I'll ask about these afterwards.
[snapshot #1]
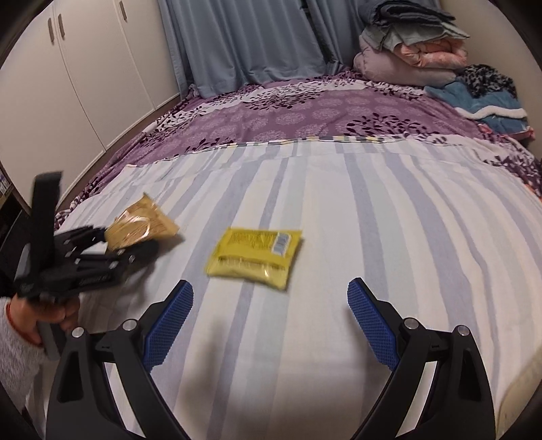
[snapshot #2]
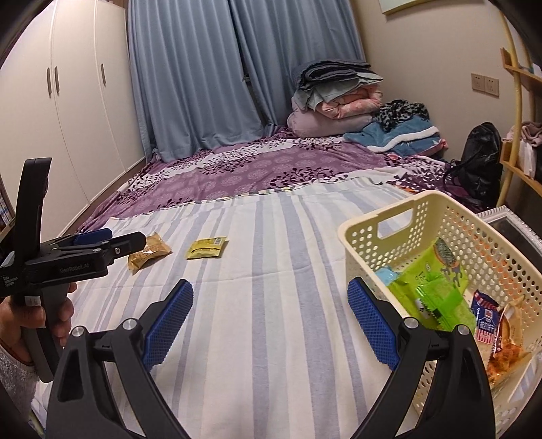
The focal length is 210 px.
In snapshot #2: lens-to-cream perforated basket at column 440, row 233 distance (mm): 236
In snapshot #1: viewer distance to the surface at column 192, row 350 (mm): 131
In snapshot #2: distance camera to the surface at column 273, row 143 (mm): 1300
